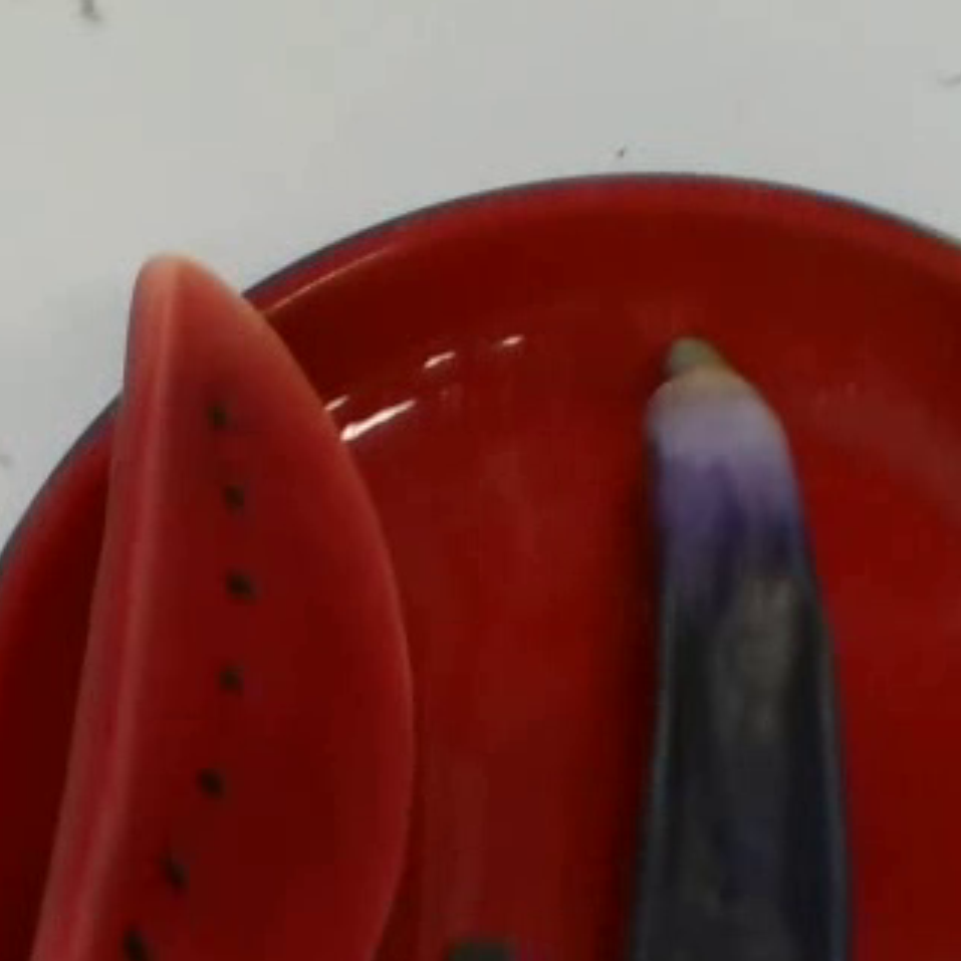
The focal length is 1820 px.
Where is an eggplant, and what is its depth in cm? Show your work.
Location: (739, 854)
Edge pixels: (647, 807), (843, 815)
Span in the image = √((843 − 647)² + (815 − 807)²) = 196 px
Actual span ≈ 3.3 cm
Depth = focal length × actual span / span in the image = 1820 × 3.3 / 196 = 30.6 cm
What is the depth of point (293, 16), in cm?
44.7
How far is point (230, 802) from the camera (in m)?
0.296
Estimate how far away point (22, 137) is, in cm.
44.3
